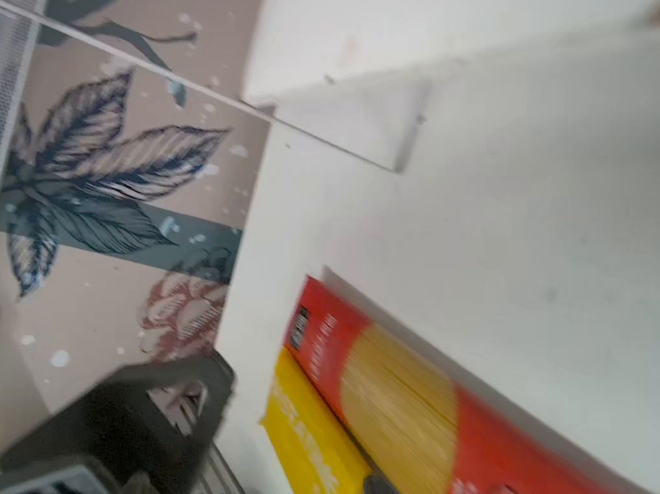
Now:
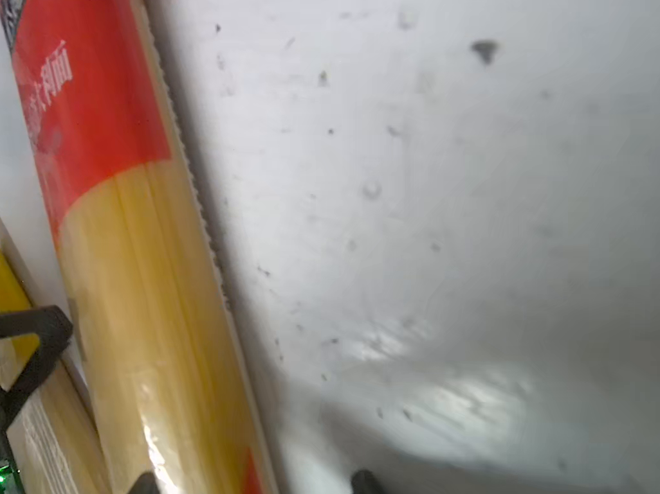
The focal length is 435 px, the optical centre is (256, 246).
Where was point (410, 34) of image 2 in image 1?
out of view
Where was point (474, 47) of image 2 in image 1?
out of view
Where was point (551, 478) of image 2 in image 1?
out of view
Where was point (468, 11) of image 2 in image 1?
out of view
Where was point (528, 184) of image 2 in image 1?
out of view
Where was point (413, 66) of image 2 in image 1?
out of view
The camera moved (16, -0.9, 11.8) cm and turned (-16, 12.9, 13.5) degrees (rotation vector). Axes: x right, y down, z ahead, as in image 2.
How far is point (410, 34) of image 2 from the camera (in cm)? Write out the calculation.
Same point in image 1: out of view, so can't triangulate
Depth by eye ≈ 7.5 cm
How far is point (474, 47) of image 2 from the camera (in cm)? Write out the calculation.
Same point in image 1: out of view, so can't triangulate
Depth by eye ≈ 6.8 cm
